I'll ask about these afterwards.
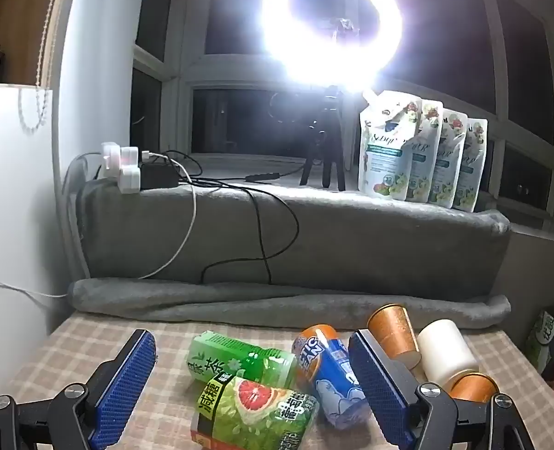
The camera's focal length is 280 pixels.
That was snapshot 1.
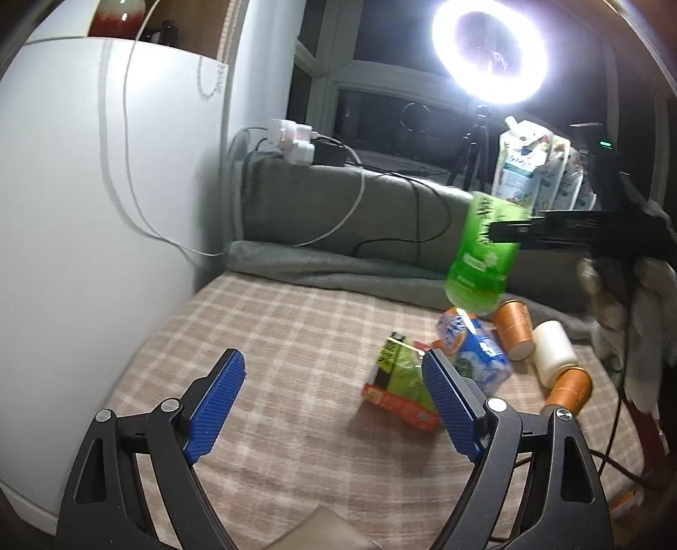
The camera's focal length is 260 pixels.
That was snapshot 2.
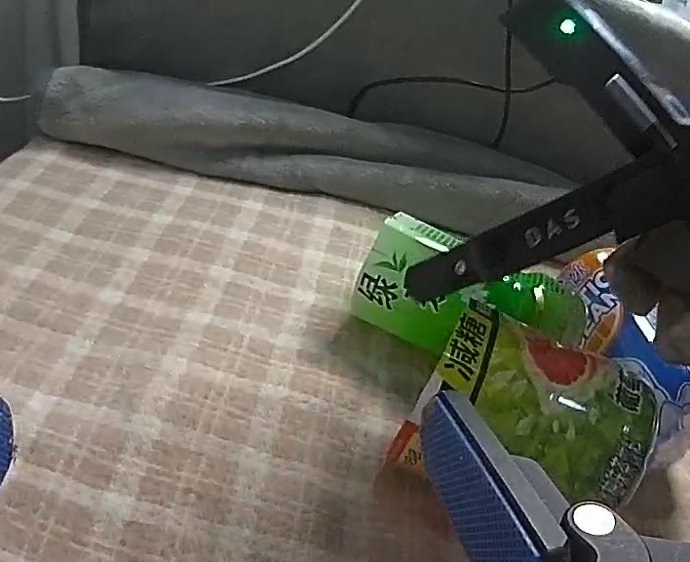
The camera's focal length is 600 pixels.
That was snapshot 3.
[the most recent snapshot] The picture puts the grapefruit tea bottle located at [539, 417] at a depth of twenty-two centimetres.
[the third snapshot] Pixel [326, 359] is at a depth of thirty-one centimetres.
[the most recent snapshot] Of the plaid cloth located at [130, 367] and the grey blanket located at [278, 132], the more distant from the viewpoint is the grey blanket.
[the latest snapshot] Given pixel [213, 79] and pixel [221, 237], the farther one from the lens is pixel [213, 79].
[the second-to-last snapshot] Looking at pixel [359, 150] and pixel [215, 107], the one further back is pixel [359, 150].
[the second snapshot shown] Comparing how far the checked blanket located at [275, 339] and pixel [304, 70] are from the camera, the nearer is the checked blanket located at [275, 339].
